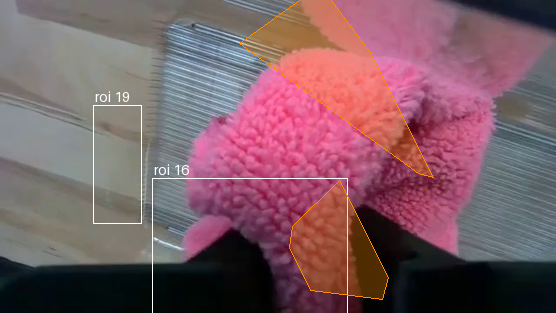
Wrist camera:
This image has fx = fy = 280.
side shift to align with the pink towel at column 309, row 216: 0.004 m to the left
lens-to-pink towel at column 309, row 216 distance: 0.071 m
